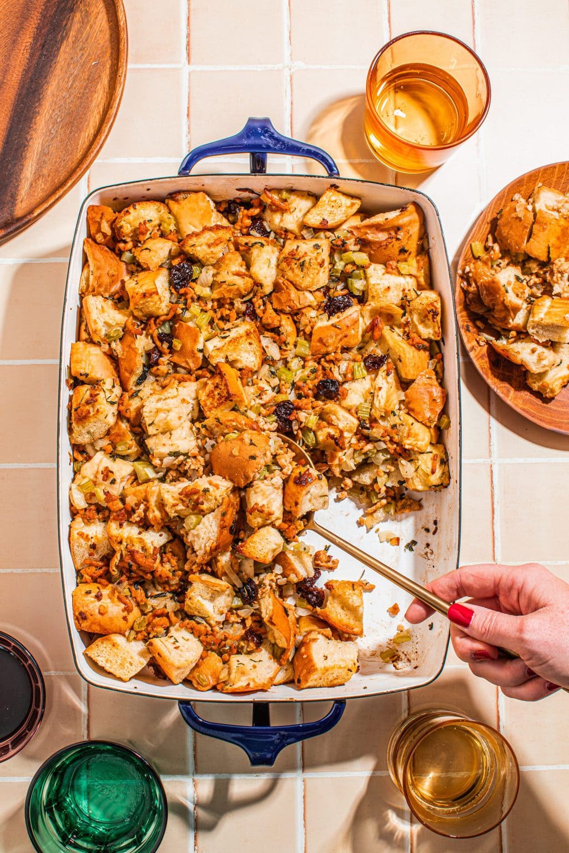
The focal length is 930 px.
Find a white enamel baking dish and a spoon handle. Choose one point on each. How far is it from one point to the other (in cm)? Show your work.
White enamel baking dish: pixel (335, 516), depth: about 61.9 cm
Spoon handle: pixel (385, 570), depth: about 55.1 cm
Difference across the image: about 3.6 cm
Depth difference = 61.9 - 55.1 = 6.8 cm
Distance = sqrt(difference across the image^2 + depth difference^2) = sqrt(3.6^2 + 6.8^2) = 7.7 cm
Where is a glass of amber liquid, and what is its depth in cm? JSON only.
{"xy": [424, 100], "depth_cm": 64.8}
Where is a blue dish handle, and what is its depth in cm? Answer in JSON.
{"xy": [263, 730], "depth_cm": 57.2}
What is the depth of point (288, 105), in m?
0.660
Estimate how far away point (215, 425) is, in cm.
57.2
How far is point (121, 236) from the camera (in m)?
0.586
